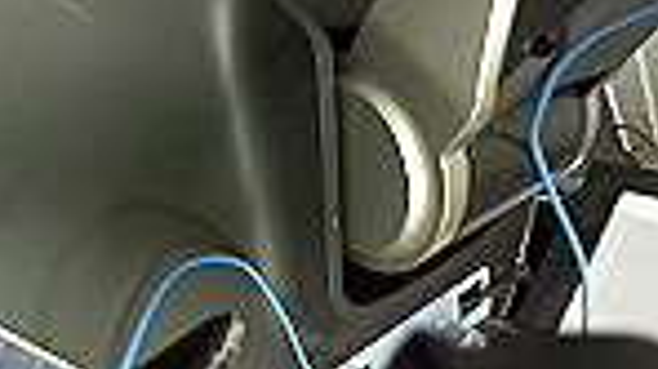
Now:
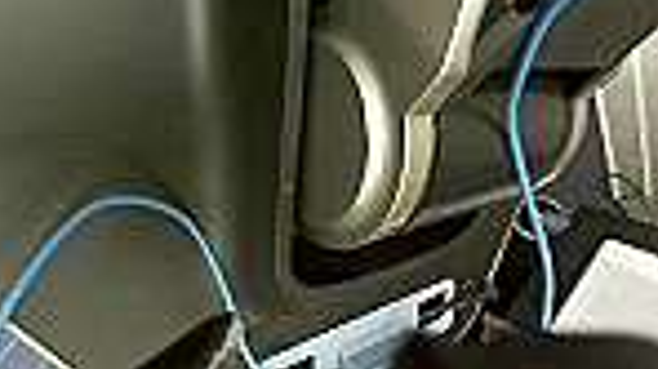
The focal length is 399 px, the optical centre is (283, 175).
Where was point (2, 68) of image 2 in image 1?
[71, 165]
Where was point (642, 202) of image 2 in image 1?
[655, 151]
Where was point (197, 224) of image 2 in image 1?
[255, 266]
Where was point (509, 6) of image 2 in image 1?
[526, 52]
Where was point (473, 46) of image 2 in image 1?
[496, 91]
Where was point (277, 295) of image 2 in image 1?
[333, 317]
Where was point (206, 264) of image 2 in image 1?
[269, 303]
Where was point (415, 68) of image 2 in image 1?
[445, 111]
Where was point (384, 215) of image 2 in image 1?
[433, 238]
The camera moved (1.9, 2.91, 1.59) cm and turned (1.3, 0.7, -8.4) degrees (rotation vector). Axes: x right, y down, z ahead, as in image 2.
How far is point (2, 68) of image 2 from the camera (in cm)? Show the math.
In image 1: (71, 165)
Lens distortion: small
With the camera's turn undone = (71, 165) rotated by (-1.3, -0.7, 8.4) degrees = (68, 143)
Parallax in y = 143 - 68 = 75 px
Pixels from centre = 143 - 175 = -32 px
Depth = (focal length * move down - pixels from centre * move ahead) / parallax = (399 * 2.91 - (-32) * 1.59) / 75 = (1161.09 - (-50.88)) / 75 = 1211.97 / 75 = 16.2 cm
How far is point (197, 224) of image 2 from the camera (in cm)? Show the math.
In image 1: (255, 266)
Lens distortion: small
With the camera's turn undone = (255, 266) rotated by (-1.3, -0.7, 8.4) degrees = (236, 270)
Parallax in y = 270 - 224 = 46 px
Pixels from centre = 270 - 175 = 95 px
Depth = (focal length * move down - pixels from centre * move ahead) / parallax = (399 * 2.91 - 95 * 1.59) / 46 = (1161.09 - 151.05) / 46 = 1010.04 / 46 = 22.0 cm
